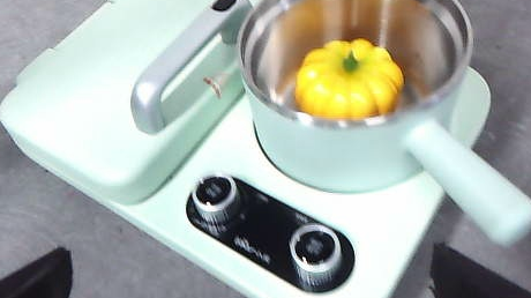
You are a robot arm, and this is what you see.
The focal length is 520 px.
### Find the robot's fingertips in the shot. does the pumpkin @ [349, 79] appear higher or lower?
Higher

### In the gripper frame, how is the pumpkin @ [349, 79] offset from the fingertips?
2.8 in right, 1.0 in down and 10.4 in forward

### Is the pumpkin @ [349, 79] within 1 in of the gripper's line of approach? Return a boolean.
False

